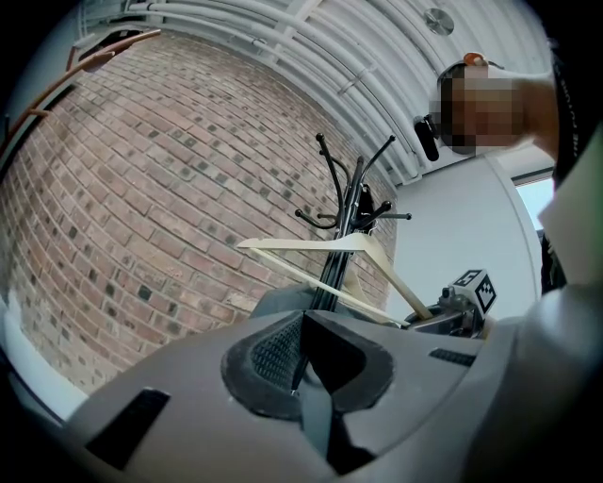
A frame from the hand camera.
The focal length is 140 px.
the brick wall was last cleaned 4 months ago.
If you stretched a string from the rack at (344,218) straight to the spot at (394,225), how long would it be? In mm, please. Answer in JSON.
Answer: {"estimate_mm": 1159}
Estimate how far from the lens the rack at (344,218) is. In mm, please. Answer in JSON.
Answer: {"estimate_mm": 358}
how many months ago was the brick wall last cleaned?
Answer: it was last cleaned 4 months ago.
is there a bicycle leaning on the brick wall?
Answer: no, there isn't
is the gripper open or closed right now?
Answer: it's hard to tell from this view whether the gripper is open or closed.
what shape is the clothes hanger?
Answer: the hanger is roughly triangular.
